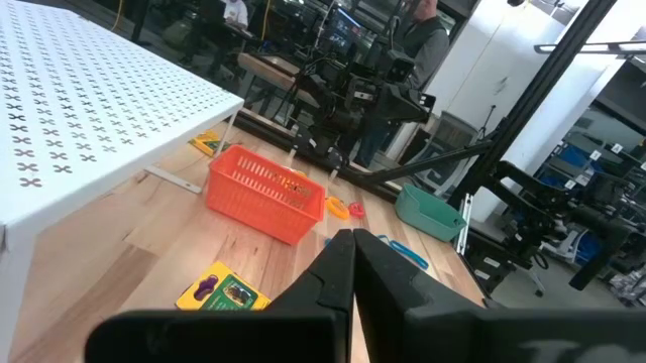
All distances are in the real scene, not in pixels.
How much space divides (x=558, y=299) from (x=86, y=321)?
12.280 feet

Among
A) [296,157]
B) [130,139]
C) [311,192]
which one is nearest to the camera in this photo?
[130,139]

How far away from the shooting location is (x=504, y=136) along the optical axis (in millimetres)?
740

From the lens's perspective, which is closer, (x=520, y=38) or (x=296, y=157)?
(x=296, y=157)

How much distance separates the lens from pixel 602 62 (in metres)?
3.42

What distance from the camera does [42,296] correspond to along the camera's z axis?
22.7cm

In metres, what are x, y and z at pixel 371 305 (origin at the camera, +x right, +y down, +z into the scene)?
(0.011, 0.030, 0.080)

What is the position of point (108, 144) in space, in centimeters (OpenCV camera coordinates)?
(-11.8, -2.2, 17.6)

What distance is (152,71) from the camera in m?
0.33

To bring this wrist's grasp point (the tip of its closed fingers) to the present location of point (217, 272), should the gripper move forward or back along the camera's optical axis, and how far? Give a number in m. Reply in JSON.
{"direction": "forward", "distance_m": 0.183}

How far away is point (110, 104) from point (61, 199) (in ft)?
0.39

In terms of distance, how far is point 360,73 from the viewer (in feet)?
2.20

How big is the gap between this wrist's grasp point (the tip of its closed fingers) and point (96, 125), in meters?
0.17

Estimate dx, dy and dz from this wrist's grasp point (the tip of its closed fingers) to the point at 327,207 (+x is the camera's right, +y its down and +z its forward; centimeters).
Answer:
(-0.6, 2.3, 49.6)

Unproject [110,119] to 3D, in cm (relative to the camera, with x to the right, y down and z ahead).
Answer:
(-13.4, -4.1, 20.1)

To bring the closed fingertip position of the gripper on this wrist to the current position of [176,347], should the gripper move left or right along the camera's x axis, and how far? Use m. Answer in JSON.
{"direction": "left", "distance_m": 0.026}

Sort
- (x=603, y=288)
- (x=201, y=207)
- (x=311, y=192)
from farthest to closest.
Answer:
(x=603, y=288)
(x=311, y=192)
(x=201, y=207)

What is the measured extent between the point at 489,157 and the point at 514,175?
137mm

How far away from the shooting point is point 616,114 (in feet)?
12.09

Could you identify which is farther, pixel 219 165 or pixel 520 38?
pixel 520 38

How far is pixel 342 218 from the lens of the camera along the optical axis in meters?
0.59

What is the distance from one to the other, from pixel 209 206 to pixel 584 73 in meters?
4.40

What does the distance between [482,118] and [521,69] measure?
2.508 ft

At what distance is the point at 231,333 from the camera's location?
1.38 inches

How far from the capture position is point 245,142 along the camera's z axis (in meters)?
0.69

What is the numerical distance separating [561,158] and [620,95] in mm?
887

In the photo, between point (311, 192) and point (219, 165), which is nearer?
point (219, 165)
